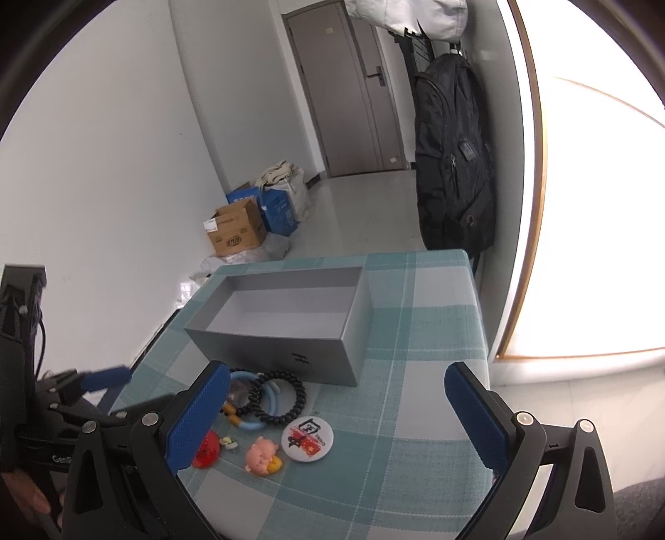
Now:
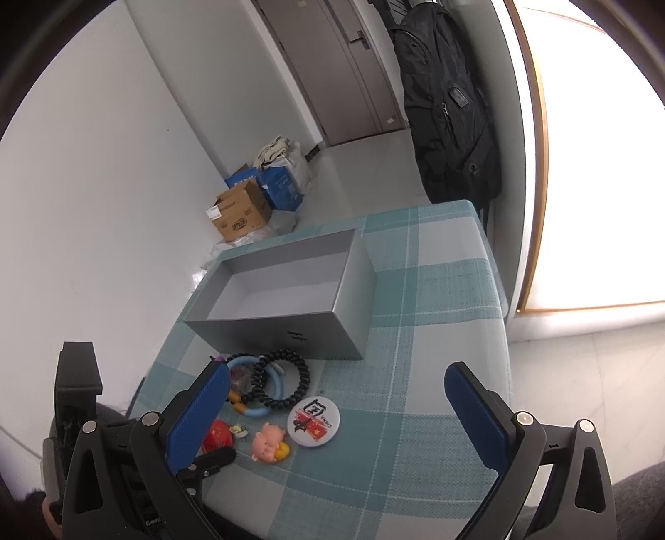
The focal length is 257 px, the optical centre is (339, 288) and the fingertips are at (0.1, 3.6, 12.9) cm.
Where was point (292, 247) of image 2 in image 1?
[299, 275]
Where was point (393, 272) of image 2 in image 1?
[389, 310]
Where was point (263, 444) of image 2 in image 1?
[258, 456]
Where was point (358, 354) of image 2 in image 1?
[354, 382]
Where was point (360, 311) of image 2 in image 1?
[359, 343]
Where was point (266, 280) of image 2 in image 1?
[267, 302]
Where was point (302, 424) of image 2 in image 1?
[296, 441]
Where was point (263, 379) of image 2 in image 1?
[259, 395]
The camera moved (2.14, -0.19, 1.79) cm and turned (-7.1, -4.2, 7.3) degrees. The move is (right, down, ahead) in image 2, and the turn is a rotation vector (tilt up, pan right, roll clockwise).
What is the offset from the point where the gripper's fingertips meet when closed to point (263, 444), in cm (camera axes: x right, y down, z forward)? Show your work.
In image 1: (258, 456)
Lens distortion: significant, but it mostly cancels in the depth
Without the rotation = (258, 456) rotated by (7.1, 4.2, -7.3) degrees = (301, 418)
Parallax in x = 301 - 263 = 38 px
Pixels from centre = 301 - 339 = -38 px
Depth = (focal length * move right - pixels from centre * move ahead) / parallax = (257 * 2.14 - (-38) * 1.79) / 38 = (549.98 - (-68.02)) / 38 = 618 / 38 = 16.3 cm
Right of the camera ≈ -5.7 cm
Down from the camera ≈ 11.9 cm
Offset = (right, down, depth) - fingertips = (-5.7, 11.9, 16.3) - (0.1, 3.6, 12.9) = (-5.8, 8.3, 3.4) cm
Between the fingers? no
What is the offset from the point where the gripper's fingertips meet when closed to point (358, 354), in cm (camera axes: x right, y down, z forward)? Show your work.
In image 1: (354, 382)
Lens distortion: small
Without the rotation = (354, 382) rotated by (7.1, 4.2, -7.3) degrees = (382, 344)
Parallax in x = 382 - 358 = 24 px
Pixels from centre = 382 - 339 = 43 px
Depth = (focal length * move right - pixels from centre * move ahead) / parallax = (257 * 2.14 - 43 * 1.79) / 24 = (549.98 - 76.97) / 24 = 473.01 / 24 = 19.7 cm
Right of the camera = (x - centre x) * depth / focal length = (358 - 339) * 19.7 / 257 = 1.5 cm
Down from the camera = (y - centre y) * depth / focal length = (354 - 288) * 19.7 / 257 = 5.1 cm
Offset = (right, down, depth) - fingertips = (1.5, 5.1, 19.7) - (0.1, 3.6, 12.9) = (1.4, 1.5, 6.8) cm
Between the fingers? no
